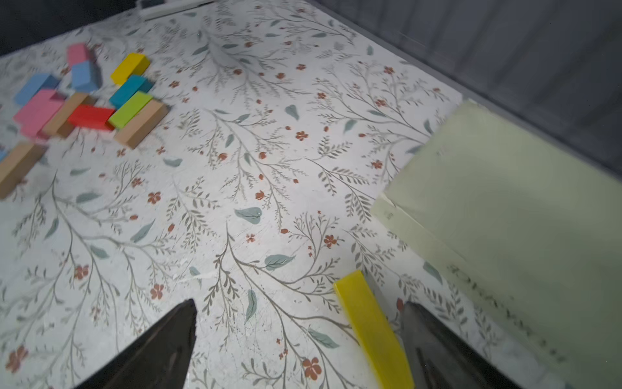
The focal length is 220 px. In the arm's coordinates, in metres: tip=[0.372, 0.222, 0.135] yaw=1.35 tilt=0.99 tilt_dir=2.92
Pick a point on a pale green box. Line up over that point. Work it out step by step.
Pale green box: at (502, 209)
Where the gripper would land: (302, 321)
Gap right in the image ≈ 0.184 m
Gap up in the image ≈ 0.084 m
Image right, in the arm's axes = (cos(yaw), sin(yaw)) = (cos(1.35), sin(1.35)) = (0.219, 0.976)
Image up, in the arm's axes = (-sin(yaw), cos(yaw)) = (-0.976, 0.219)
Move = gap right × image right + gap up × image up = 0.184 × (0.219, 0.976) + 0.084 × (-0.976, 0.219) = (-0.042, 0.198) m
Target = tip + move = (0.372, 0.222) + (-0.042, 0.198) = (0.330, 0.420) m
Distance to move = √((-0.042)² + 0.198²) = 0.202 m
Lined up already (within 0.02 m)? 0.202 ≥ 0.02, so no
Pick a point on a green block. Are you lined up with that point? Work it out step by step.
Green block: at (121, 116)
Where the gripper would land: (302, 321)
Gap right in the image ≈ -0.263 m
Gap up in the image ≈ 0.239 m
Image right, in the arm's axes = (cos(yaw), sin(yaw)) = (cos(1.35), sin(1.35)) = (0.219, 0.976)
Image up, in the arm's axes = (-sin(yaw), cos(yaw)) = (-0.976, 0.219)
Move = gap right × image right + gap up × image up = -0.263 × (0.219, 0.976) + 0.239 × (-0.976, 0.219) = (-0.291, -0.204) m
Target = tip + move = (0.372, 0.222) + (-0.291, -0.204) = (0.081, 0.018) m
Distance to move = √((-0.291)² + (-0.204)²) = 0.355 m
Lined up (within 0.02 m)? 0.355 ≥ 0.02, so no
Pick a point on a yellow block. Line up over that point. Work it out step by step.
Yellow block: at (376, 338)
Where the gripper would land: (302, 321)
Gap right in the image ≈ 0.063 m
Gap up in the image ≈ -0.010 m
Image right, in the arm's axes = (cos(yaw), sin(yaw)) = (cos(1.35), sin(1.35)) = (0.219, 0.976)
Image up, in the arm's axes = (-sin(yaw), cos(yaw)) = (-0.976, 0.219)
Move = gap right × image right + gap up × image up = 0.063 × (0.219, 0.976) + (-0.010) × (-0.976, 0.219) = (0.024, 0.059) m
Target = tip + move = (0.372, 0.222) + (0.024, 0.059) = (0.396, 0.281) m
Distance to move = √(0.024² + 0.059²) = 0.064 m
Lined up already (within 0.02 m)? 0.064 ≥ 0.02, so no
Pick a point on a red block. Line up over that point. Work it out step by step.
Red block: at (89, 116)
Where the gripper would land: (302, 321)
Gap right in the image ≈ -0.312 m
Gap up in the image ≈ 0.241 m
Image right, in the arm's axes = (cos(yaw), sin(yaw)) = (cos(1.35), sin(1.35)) = (0.219, 0.976)
Image up, in the arm's axes = (-sin(yaw), cos(yaw)) = (-0.976, 0.219)
Move = gap right × image right + gap up × image up = -0.312 × (0.219, 0.976) + 0.241 × (-0.976, 0.219) = (-0.304, -0.252) m
Target = tip + move = (0.372, 0.222) + (-0.304, -0.252) = (0.068, -0.030) m
Distance to move = √((-0.304)² + (-0.252)²) = 0.395 m
Lined up already (within 0.02 m)? 0.395 ≥ 0.02, so no
